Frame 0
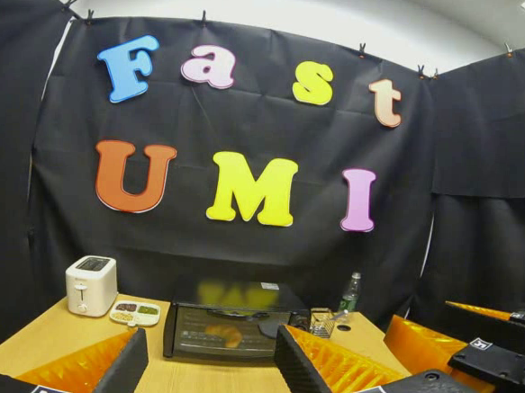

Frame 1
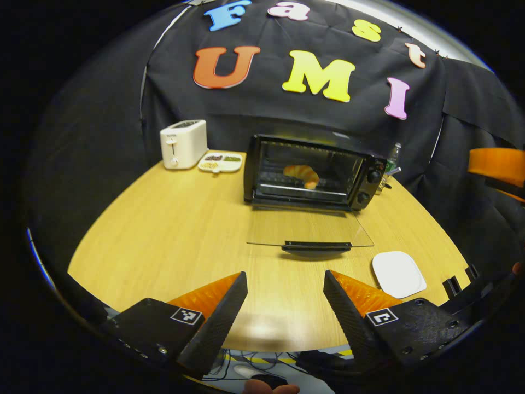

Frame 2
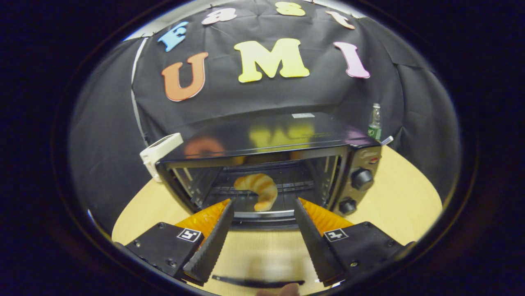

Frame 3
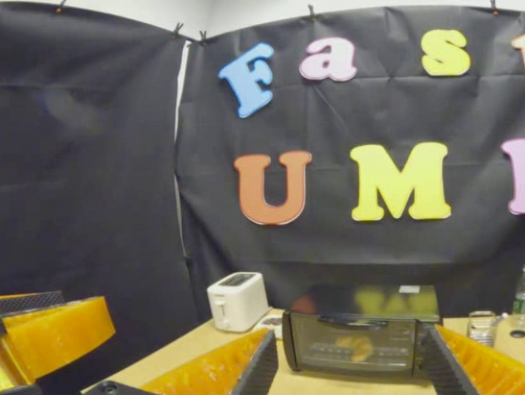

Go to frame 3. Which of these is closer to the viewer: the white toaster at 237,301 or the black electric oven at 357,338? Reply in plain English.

I'd say the black electric oven.

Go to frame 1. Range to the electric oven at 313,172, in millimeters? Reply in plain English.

That's 422 millimetres.

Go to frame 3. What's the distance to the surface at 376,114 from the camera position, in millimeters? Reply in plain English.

1055 millimetres or so.

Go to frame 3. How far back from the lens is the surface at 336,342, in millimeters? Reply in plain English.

I'd estimate 579 millimetres.

